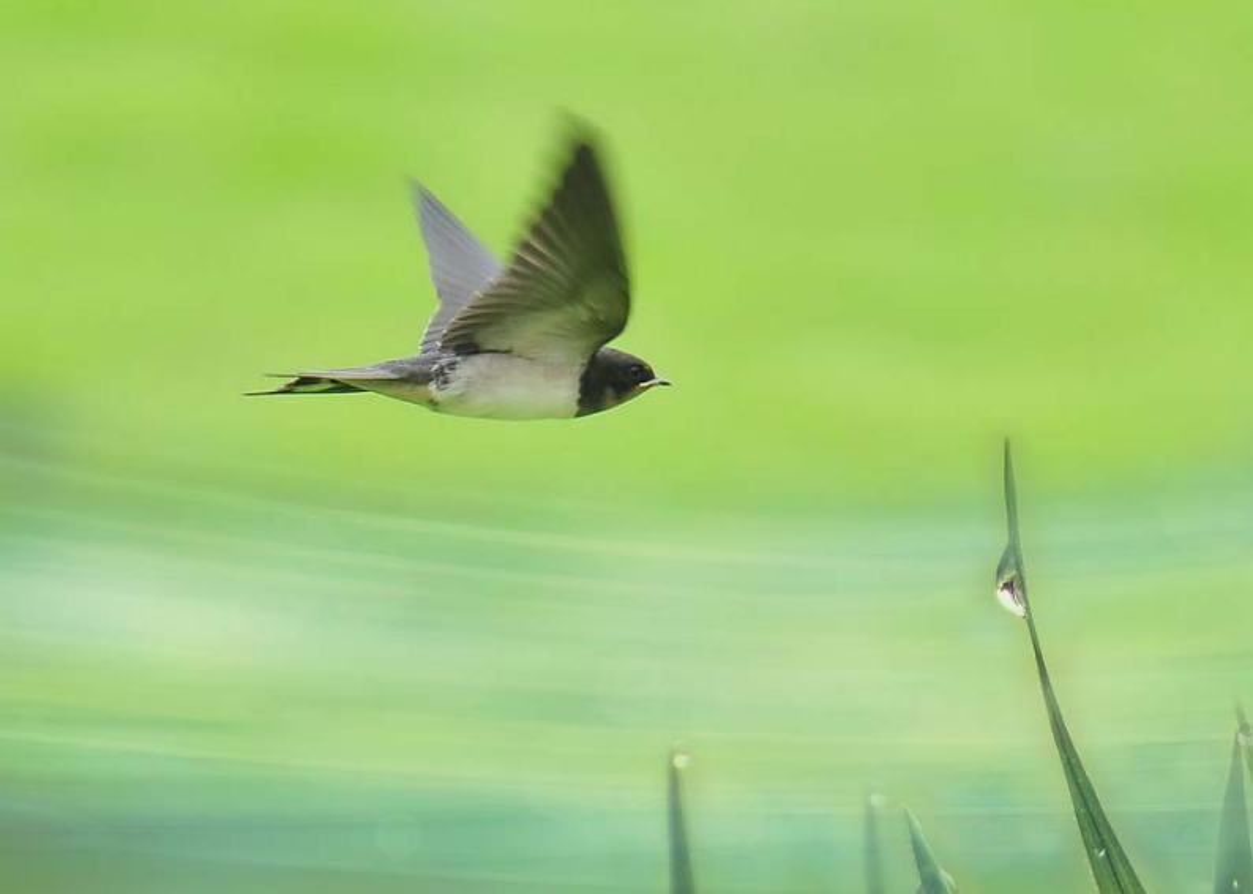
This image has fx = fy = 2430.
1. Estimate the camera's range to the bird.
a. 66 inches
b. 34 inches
b
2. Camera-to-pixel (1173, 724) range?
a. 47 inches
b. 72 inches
a
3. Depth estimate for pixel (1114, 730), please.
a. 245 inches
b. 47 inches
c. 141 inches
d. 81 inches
b
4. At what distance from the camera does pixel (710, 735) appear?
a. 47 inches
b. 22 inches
a
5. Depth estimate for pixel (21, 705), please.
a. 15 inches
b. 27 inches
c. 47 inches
c
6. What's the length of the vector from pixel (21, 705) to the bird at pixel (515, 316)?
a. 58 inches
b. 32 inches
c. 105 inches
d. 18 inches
d
